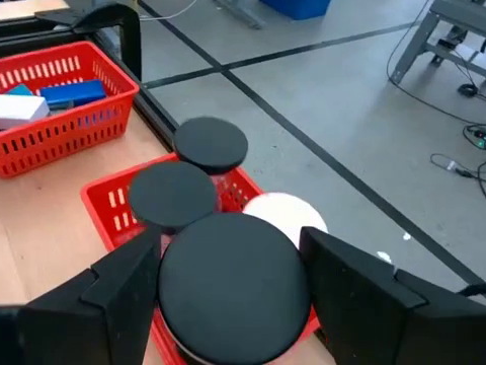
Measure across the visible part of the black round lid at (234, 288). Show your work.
Physical span ~ 4.0 cm
Opposite edges: (159, 288), (307, 288)
Span in pixels = 307 - 159 = 148 px
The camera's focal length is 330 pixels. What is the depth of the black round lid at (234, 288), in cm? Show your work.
Distance from the camera = focal length * physical span / span in pixels = 330 * 4.0 / 148 = 8.9 cm
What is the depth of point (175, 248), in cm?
9.4
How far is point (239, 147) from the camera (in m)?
0.190
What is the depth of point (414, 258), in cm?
123.7
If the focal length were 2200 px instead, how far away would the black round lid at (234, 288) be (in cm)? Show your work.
Distance from the camera = focal length * physical span / span in pixels = 2200 * 4.0 / 148 = 59.5 cm
